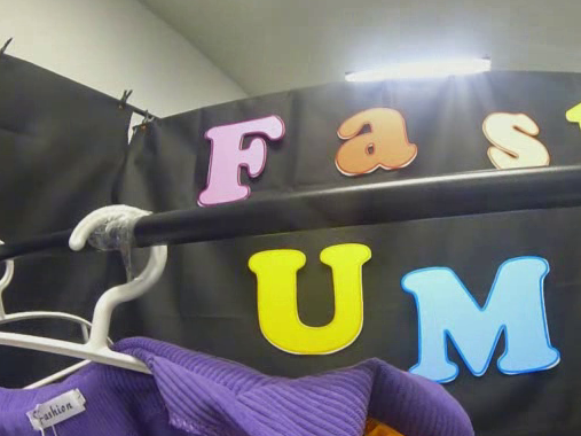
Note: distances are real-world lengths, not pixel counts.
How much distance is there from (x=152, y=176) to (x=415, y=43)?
81.95 inches

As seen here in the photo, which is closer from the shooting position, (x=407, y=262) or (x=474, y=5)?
(x=407, y=262)

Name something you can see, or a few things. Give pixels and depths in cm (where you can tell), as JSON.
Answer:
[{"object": "black clothes rail", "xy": [484, 189]}, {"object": "purple ribbed garment", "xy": [288, 409], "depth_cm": 10.8}, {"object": "white hanger", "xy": [5, 339]}, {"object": "small white label", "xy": [56, 409], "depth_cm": 13.3}]

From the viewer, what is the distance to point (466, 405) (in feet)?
2.029

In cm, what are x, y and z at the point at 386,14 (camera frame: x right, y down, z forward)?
(56.6, -154.7, 202.6)

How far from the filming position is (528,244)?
704 millimetres

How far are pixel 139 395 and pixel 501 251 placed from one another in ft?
2.606

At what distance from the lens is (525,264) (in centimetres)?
68.7

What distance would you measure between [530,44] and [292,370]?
263.3 cm

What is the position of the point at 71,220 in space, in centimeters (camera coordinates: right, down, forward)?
(-83.5, -0.6, 121.6)

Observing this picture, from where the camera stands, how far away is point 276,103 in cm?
112.9

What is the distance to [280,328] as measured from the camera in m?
0.836

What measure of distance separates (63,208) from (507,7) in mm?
2637

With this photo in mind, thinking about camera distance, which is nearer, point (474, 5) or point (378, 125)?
point (378, 125)

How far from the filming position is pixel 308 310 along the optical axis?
2.720 ft

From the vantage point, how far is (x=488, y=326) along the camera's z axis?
667 millimetres

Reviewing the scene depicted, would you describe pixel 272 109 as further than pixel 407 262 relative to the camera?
Yes

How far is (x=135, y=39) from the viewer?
6.718 feet
